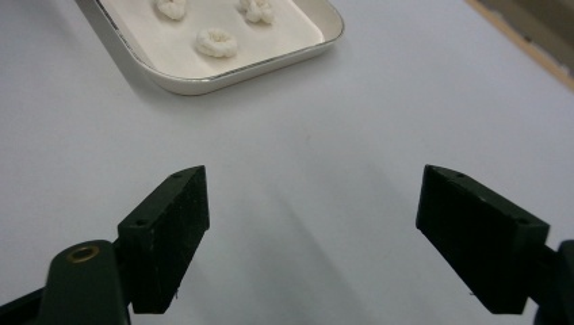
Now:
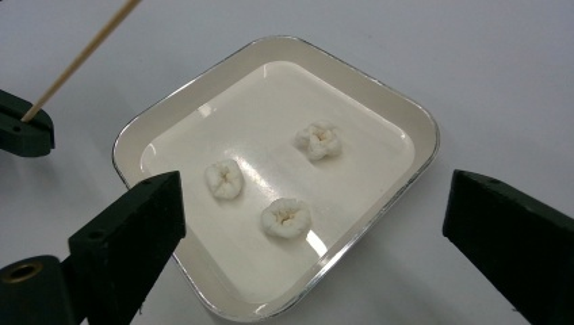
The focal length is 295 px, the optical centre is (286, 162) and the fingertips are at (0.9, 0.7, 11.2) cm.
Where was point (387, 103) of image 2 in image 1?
[314, 5]
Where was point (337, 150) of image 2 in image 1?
[270, 18]
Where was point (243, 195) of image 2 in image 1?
[183, 21]
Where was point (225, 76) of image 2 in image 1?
out of view
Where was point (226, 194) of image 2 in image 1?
[170, 12]
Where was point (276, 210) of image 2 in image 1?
[212, 32]
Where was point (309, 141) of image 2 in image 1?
[250, 3]
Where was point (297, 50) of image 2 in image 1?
out of view
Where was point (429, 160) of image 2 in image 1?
[332, 38]
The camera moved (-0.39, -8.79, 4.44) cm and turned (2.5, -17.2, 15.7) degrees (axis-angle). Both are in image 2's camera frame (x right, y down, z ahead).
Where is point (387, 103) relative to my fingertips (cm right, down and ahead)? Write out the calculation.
Same point in image 1: (314, 5)
Lens distortion: small
Corrected for the turn = (314, 5) rotated by (-2.5, 17.2, -15.7) degrees = (361, -1)
Disparity in y = -1 - 103 = -104 px
Pixels from centre = -1 - 162 = -163 px
Depth = (focal length * move down - pixels from centre * move ahead) / disparity = (295 * (-8.79) - (-163) * 4.44) / (-104) = (-2593.05 - (-723.72)) / (-104) = -1869.33 / (-104) = 18.0 cm
Right of the camera = (x - centre x) * depth / focal length = (387 - 286) * 18.0 / 295 = 6.2 cm
Down from the camera = (y - centre y) * depth / focal length = (103 - 162) * 18.0 / 295 = -3.6 cm
Offset = (right, down, depth) - fingertips = (6.2, -3.6, 18.0) - (0.9, 0.7, 11.2) = (5.3, -4.3, 6.8) cm
Between the fingers? no
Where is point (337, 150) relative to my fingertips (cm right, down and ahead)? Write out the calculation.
Same point in image 1: (270, 18)
Lens distortion: small
Corrected for the turn = (270, 18) rotated by (-2.5, 17.2, -15.7) degrees = (321, 30)
Disparity in y = 30 - 150 = -120 px
Pixels from centre = 30 - 162 = -132 px
Depth = (focal length * move down - pixels from centre * move ahead) / disparity = (295 * (-8.79) - (-132) * 4.44) / (-120) = (-2593.05 - (-586.08)) / (-120) = -2006.97 / (-120) = 16.7 cm
Right of the camera = (x - centre x) * depth / focal length = (337 - 286) * 16.7 / 295 = 2.9 cm
Down from the camera = (y - centre y) * depth / focal length = (150 - 162) * 16.7 / 295 = -0.7 cm
Offset = (right, down, depth) - fingertips = (2.9, -0.7, 16.7) - (0.9, 0.7, 11.2) = (2.0, -1.4, 5.5) cm
Between the fingers? no
